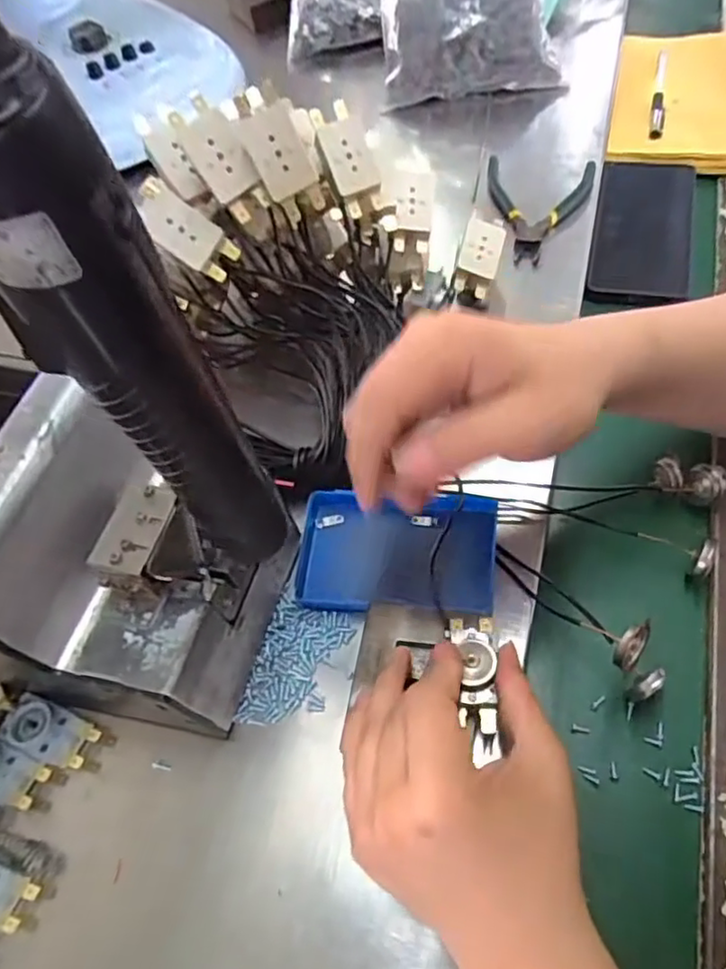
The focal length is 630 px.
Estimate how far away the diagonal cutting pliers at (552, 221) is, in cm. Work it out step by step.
Opposite edges: (593, 161), (514, 263)
Physical span across the view ≈ 10.3 cm
Span in the image = sqrt((593 - 514)^2 + (263 - 161)^2) = 129 px
Distance from the camera = focal length * physical span / span in the image = 630 * 10.3 / 129 = 50.3 cm
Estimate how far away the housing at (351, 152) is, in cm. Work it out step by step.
Opposite edges: (334, 102), (375, 211)
Physical span across the view ≈ 6.6 cm
Span in the image = sqrt((375 - 334)^2 + (211 - 102)^2) = 116 px
Distance from the camera = focal length * physical span / span in the image = 630 * 6.6 / 116 = 35.8 cm
